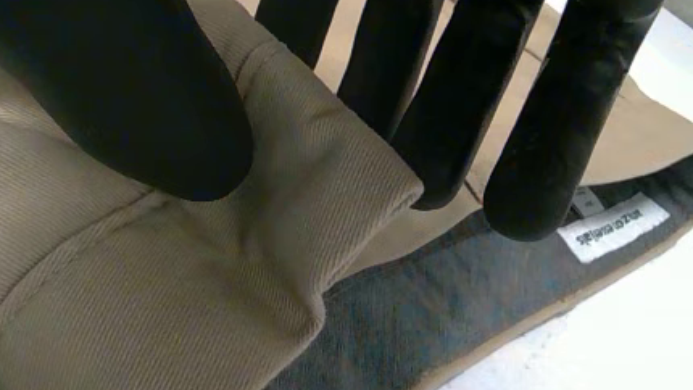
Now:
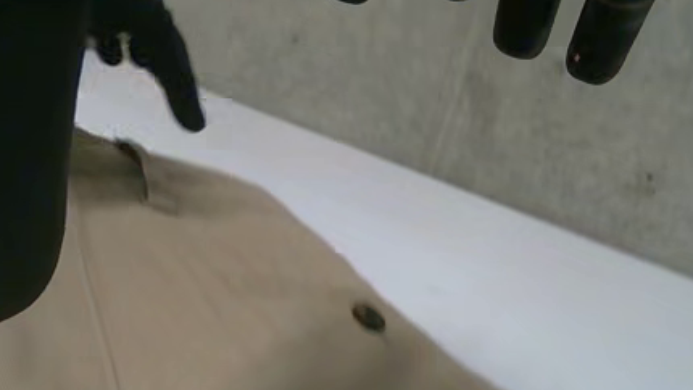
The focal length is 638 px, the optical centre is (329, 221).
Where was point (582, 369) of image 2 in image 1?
[661, 99]
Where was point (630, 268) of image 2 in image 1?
out of view
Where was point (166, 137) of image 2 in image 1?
out of view
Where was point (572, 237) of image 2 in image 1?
[668, 13]
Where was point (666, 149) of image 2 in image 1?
out of view
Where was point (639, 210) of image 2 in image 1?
out of view
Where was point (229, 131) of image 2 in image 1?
out of view
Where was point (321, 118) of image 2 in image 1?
out of view
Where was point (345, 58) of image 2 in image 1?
out of view
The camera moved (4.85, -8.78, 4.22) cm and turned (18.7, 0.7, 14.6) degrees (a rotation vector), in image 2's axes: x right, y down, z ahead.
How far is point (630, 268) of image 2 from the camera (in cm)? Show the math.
Match in image 1: out of view, so can't triangulate
Depth by eye: about 58.6 cm
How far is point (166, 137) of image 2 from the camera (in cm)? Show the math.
Match in image 1: out of view, so can't triangulate
Depth by eye: about 64.5 cm
